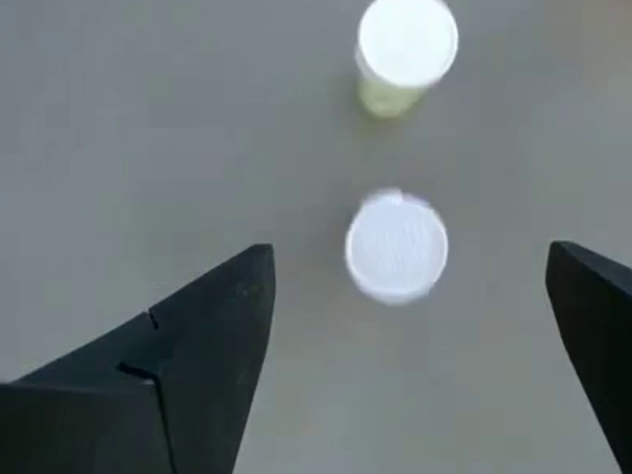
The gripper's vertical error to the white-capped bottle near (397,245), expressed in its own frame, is 1 mm up.
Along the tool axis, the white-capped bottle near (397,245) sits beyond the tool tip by 13 mm.
